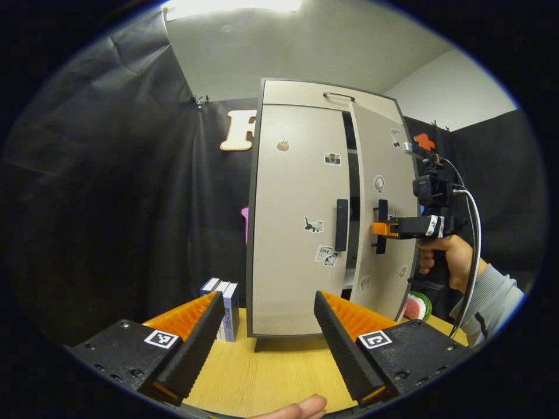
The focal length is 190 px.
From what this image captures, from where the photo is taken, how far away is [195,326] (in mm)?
83

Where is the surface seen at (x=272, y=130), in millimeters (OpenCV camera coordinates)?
(-16, -248, 475)

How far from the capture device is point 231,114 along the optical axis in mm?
931

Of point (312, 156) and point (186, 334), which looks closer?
point (186, 334)

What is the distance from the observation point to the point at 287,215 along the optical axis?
0.459m

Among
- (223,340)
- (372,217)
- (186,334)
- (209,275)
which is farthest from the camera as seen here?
(209,275)

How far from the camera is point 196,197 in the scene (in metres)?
0.896

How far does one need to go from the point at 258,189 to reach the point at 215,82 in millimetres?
1289

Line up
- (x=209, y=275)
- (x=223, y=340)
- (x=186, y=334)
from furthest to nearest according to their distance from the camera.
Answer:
(x=209, y=275), (x=223, y=340), (x=186, y=334)

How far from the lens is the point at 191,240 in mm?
863

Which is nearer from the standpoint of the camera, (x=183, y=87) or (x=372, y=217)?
(x=372, y=217)

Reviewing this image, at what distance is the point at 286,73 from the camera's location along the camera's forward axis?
1769mm

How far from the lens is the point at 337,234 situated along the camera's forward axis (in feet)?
1.415

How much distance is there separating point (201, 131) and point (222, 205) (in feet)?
1.699

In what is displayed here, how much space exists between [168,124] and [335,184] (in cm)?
69.4

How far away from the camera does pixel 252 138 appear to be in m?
0.925

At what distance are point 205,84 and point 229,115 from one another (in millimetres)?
569

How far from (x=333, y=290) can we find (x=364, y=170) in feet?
1.204

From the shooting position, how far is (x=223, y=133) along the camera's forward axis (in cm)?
93.4

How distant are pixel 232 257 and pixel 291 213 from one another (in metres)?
0.586

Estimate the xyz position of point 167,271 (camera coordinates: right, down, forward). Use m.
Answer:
(-0.490, 0.310, 0.671)

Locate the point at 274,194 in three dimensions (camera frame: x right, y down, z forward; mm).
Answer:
(-12, -42, 459)

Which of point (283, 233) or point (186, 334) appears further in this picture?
point (283, 233)
